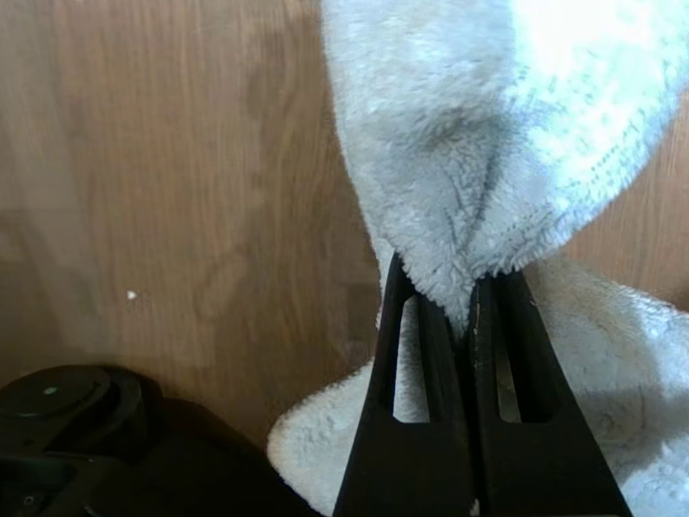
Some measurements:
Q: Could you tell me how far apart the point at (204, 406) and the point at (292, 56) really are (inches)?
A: 13.6
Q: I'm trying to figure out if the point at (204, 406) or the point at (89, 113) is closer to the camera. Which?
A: point at (89, 113)
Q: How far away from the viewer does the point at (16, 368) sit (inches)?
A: 23.1
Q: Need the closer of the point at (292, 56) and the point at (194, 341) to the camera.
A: point at (292, 56)
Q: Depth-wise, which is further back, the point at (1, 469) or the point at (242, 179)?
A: point at (242, 179)
